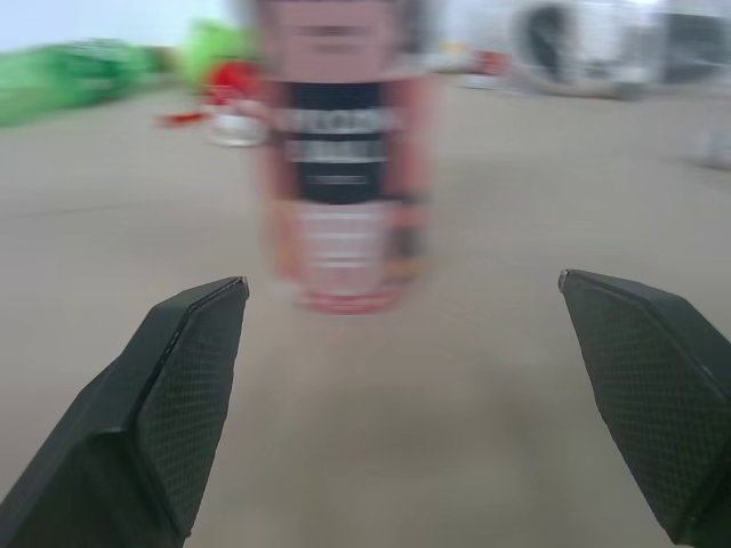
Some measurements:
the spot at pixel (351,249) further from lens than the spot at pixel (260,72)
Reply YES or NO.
YES
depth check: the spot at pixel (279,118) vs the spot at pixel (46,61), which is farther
spot at pixel (46,61)
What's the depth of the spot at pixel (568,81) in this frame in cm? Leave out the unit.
54.7
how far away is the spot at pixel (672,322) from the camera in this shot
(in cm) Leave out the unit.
6.8
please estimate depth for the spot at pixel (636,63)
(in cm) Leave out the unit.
55.5
